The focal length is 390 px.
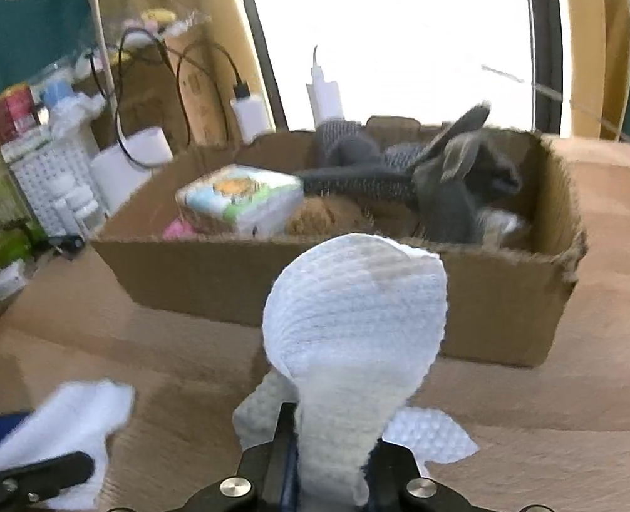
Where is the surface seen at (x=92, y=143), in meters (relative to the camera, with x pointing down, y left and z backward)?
(-0.155, 0.283, -0.423)

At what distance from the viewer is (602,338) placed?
0.15m

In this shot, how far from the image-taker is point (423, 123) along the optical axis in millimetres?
224

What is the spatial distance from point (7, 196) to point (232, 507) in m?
0.48

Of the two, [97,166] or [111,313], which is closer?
[111,313]

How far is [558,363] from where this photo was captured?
0.484ft

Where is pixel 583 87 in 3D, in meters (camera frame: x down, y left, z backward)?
(-0.408, -0.591, -0.654)

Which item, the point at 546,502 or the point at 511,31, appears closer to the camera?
the point at 546,502

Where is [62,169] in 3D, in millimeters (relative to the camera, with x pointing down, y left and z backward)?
(-111, 289, -370)

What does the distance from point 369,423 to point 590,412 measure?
118 mm

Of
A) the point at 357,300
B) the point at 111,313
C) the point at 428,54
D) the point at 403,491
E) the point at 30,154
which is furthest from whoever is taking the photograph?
the point at 428,54

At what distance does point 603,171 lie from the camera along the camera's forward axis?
0.912 feet

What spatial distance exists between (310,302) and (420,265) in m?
0.03

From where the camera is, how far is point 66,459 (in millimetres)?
140

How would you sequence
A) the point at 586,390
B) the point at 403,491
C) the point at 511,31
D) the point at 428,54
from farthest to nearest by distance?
the point at 428,54 > the point at 511,31 > the point at 586,390 > the point at 403,491

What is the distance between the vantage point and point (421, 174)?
0.557 feet

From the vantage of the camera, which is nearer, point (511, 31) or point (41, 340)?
point (41, 340)

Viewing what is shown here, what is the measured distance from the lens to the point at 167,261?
19.0cm

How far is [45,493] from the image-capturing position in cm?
12.1

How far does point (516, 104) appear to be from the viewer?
1.15 meters

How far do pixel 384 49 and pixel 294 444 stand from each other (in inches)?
53.94

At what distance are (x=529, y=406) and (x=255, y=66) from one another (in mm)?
553

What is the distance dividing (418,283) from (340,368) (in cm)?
2.9
